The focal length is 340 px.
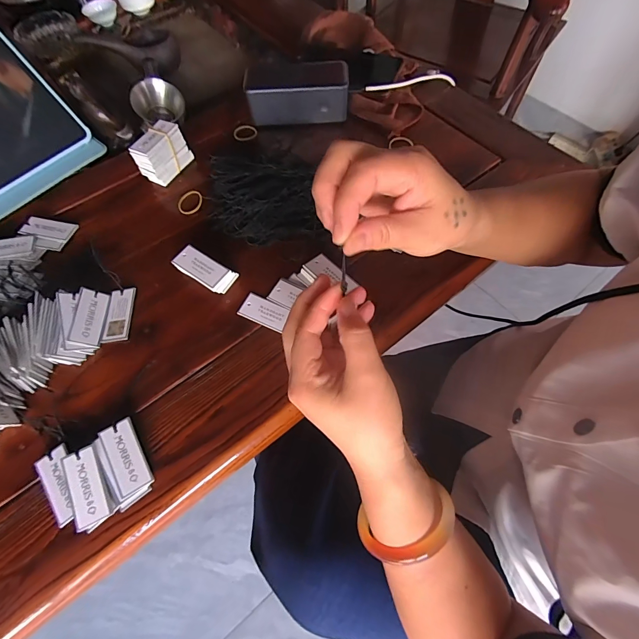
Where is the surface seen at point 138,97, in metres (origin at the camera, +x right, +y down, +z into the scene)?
(-0.255, -0.312, 0.475)

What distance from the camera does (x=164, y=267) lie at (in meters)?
0.370

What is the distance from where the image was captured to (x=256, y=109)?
44.1 cm

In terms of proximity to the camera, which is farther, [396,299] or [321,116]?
[321,116]

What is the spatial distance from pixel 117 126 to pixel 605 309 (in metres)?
0.604

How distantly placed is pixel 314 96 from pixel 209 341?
1.100ft

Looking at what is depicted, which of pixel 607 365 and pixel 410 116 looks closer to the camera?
pixel 607 365

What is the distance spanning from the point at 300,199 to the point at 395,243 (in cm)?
19.6

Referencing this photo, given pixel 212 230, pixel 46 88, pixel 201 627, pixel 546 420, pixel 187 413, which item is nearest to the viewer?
pixel 546 420

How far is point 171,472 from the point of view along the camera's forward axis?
0.912 ft

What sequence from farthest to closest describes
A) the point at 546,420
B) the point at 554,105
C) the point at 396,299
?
1. the point at 554,105
2. the point at 396,299
3. the point at 546,420

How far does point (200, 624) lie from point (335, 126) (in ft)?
3.859

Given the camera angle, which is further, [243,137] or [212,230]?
[243,137]

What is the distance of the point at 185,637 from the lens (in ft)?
2.844

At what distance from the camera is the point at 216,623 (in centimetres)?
87.0

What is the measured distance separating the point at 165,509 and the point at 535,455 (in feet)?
0.931

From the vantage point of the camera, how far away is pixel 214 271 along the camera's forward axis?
13.21 inches

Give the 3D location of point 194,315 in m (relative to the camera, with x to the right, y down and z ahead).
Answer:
(-0.126, -0.004, 0.342)

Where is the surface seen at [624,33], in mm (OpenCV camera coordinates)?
(1024, -962, 1135)

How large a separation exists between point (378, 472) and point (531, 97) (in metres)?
1.734

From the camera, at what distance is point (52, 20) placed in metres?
0.671

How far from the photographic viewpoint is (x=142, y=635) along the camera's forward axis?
0.891 m

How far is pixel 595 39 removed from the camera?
1.159 meters
